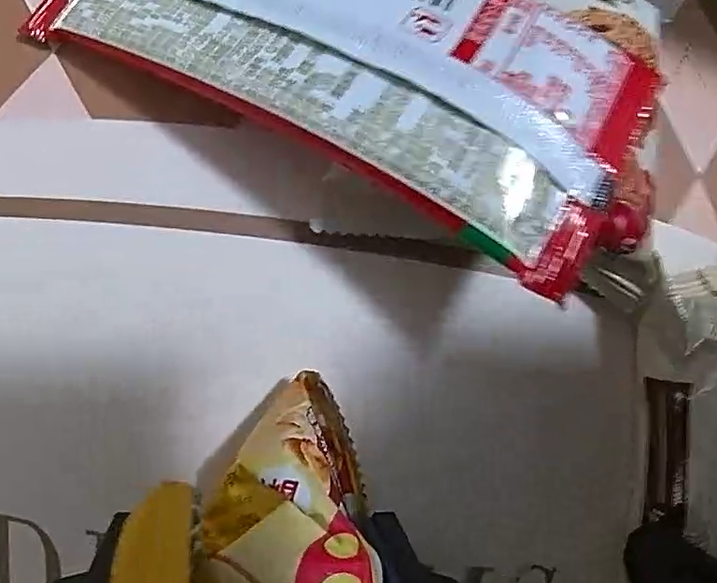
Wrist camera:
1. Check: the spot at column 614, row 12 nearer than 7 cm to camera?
No.
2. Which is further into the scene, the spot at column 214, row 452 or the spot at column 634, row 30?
spot at column 634, row 30
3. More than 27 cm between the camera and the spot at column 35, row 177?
No.
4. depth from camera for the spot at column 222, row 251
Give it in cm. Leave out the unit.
15.4
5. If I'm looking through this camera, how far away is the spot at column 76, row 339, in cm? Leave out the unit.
14.3
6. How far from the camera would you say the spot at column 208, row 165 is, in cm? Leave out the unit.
15.6
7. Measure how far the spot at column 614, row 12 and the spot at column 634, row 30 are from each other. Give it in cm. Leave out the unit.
0.9
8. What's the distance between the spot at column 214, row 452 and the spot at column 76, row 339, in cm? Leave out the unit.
5.0
